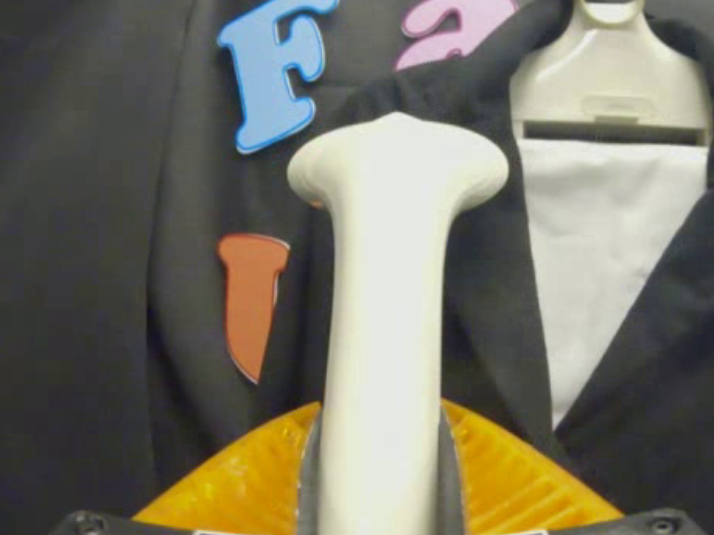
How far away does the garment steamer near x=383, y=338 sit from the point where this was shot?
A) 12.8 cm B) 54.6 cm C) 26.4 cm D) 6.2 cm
A
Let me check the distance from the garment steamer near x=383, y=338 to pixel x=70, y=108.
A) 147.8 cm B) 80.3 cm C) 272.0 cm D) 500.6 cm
B
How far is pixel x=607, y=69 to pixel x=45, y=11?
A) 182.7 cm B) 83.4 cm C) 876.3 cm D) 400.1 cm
B
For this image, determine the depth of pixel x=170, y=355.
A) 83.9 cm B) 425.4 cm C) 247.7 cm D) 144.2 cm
A
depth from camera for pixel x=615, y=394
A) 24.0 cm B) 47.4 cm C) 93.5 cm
A
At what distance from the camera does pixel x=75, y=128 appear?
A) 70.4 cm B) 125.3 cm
A
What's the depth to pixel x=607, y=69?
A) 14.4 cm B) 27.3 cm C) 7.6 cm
B
